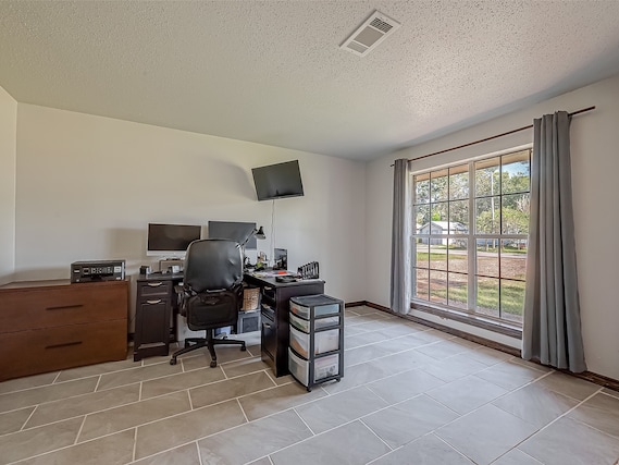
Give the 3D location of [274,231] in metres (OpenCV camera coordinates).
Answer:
(-0.51, -0.02, 4.18)

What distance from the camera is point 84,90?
2.61 metres

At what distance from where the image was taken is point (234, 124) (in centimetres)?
338

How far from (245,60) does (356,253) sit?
355 centimetres

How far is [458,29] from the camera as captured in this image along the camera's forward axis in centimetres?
179

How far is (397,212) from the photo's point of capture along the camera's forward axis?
4.24 metres

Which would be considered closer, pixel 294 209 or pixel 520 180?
pixel 520 180

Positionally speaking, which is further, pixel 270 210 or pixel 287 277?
pixel 270 210

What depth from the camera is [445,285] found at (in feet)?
12.6

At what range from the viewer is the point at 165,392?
221 cm

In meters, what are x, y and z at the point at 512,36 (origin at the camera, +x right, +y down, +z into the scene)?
(1.35, -1.30, 1.84)

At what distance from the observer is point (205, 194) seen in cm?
371

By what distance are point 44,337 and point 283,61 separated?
3098 millimetres

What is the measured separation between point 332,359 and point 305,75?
237cm

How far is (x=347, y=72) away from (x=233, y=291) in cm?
224

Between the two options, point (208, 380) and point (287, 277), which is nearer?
point (208, 380)

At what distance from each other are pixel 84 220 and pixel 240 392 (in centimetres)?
252

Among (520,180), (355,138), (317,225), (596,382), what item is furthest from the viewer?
(317,225)

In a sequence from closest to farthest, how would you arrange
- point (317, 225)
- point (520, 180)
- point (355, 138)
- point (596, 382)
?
point (596, 382)
point (520, 180)
point (355, 138)
point (317, 225)

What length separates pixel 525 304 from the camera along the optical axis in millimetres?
2699

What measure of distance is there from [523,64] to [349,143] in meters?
2.18

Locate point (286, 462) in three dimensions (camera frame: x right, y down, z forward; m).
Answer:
(-0.12, 1.24, 1.52)

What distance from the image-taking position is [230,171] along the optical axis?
3.88 meters
